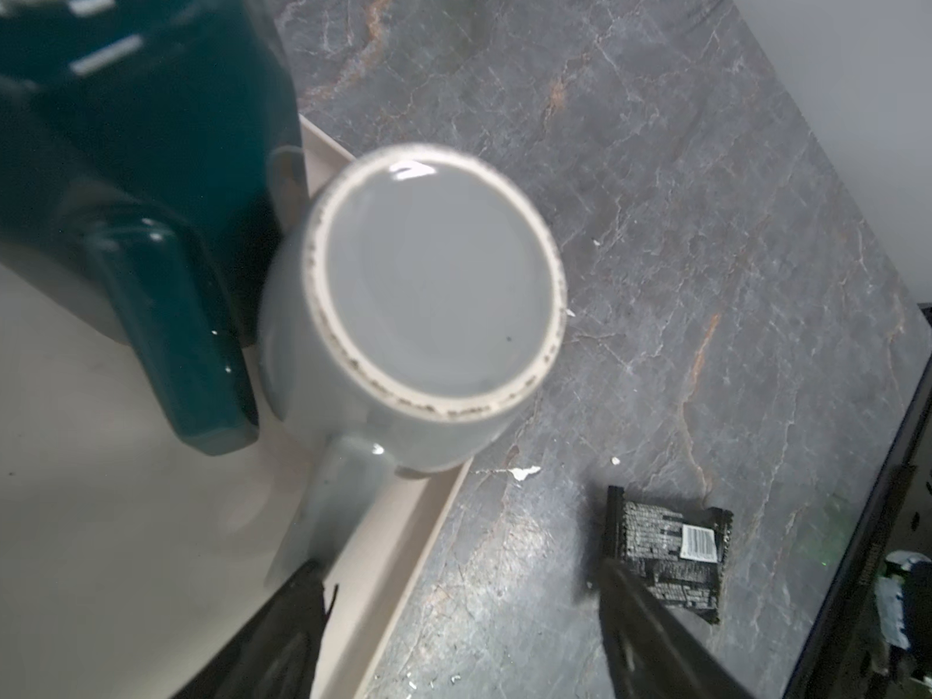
Looking at this photo, which side of the teal mug located at (105, 129) holds the glossy grey ceramic mug located at (412, 314), left or right?
(1) left (2) right
2

If the teal mug located at (105, 129) and the glossy grey ceramic mug located at (412, 314) exchange spots in this image, where does the teal mug located at (105, 129) sit relative to the glossy grey ceramic mug located at (412, 314), left or right?
(1) right (2) left
1

